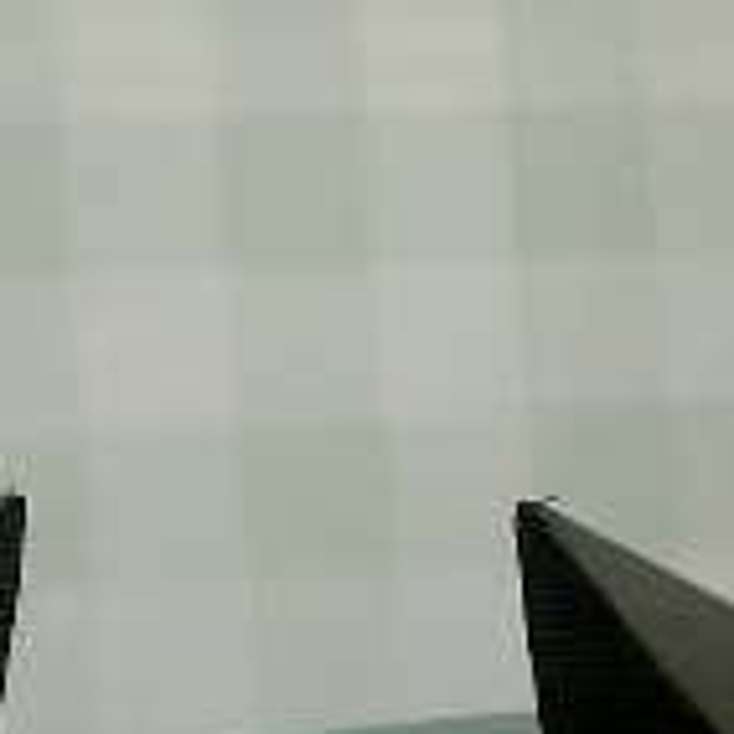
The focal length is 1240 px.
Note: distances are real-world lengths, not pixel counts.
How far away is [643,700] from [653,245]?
26.1 cm

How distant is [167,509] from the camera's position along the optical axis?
0.313 metres

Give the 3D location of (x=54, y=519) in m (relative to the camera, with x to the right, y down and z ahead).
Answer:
(-0.078, 0.038, 0.307)

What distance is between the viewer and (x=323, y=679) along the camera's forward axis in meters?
0.321

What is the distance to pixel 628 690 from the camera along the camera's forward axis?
0.309ft

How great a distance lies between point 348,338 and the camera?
322 mm

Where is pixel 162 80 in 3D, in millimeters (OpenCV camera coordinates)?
(-52, -73, 313)

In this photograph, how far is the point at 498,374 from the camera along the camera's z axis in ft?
1.085

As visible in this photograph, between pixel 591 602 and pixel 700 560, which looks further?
pixel 700 560

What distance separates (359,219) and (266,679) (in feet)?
0.396

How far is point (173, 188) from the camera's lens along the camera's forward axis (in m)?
0.313

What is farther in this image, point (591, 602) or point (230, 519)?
point (230, 519)

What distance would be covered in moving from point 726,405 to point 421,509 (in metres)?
0.089

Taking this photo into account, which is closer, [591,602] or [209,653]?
[591,602]

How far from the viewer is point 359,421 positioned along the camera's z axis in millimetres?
323

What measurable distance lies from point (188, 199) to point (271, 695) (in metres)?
0.129

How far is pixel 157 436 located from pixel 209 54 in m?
0.099

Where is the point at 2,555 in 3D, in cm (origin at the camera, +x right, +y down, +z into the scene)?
(-3.4, 1.7, 11.3)

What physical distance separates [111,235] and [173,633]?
102 mm

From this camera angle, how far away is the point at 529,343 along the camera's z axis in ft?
1.090

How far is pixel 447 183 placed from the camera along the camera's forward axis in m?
0.328
